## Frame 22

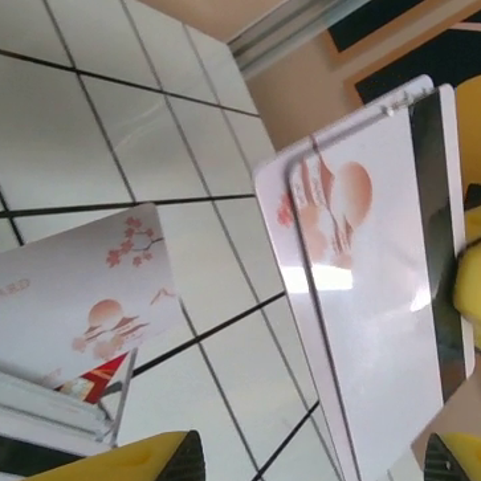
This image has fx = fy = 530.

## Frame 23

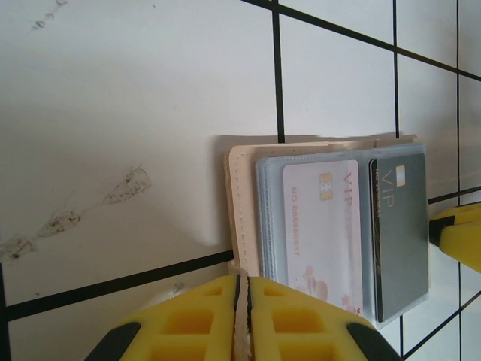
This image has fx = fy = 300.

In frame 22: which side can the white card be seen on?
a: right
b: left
b
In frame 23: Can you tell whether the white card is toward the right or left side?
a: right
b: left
a
